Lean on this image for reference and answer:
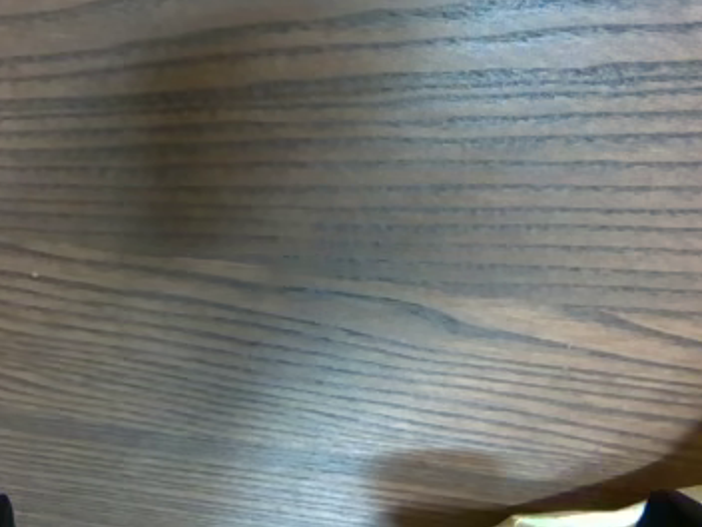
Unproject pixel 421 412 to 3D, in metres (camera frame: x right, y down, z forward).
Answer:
(0.026, 0.055, 0.241)

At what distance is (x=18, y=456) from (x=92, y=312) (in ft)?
0.247

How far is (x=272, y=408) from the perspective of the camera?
0.241m

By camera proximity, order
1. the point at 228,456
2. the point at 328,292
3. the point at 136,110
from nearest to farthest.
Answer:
1. the point at 136,110
2. the point at 328,292
3. the point at 228,456

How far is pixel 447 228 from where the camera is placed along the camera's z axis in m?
0.216

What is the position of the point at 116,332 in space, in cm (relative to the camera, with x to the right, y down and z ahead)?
(-8.5, 2.5, 23.0)

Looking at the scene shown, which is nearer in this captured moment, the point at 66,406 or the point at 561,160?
the point at 561,160

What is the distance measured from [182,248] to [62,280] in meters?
0.046

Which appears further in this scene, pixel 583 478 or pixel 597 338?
pixel 583 478

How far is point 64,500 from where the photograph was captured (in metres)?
0.257

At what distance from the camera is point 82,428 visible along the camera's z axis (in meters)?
0.245

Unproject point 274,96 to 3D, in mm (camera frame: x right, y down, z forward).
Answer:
(-24, -52, 202)

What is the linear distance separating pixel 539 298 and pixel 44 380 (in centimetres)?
18.3

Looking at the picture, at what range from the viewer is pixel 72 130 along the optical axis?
0.675 feet

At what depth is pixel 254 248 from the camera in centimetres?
21.9

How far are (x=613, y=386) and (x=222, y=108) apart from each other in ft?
0.548

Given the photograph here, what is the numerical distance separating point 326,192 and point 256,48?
0.049 metres

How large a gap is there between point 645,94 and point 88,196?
17.9cm

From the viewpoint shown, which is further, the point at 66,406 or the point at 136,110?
the point at 66,406

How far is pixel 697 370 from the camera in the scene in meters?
0.234

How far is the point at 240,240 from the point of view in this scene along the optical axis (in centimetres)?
21.8

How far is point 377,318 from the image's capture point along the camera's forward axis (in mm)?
228

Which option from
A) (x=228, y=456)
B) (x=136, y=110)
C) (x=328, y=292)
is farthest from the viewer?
(x=228, y=456)
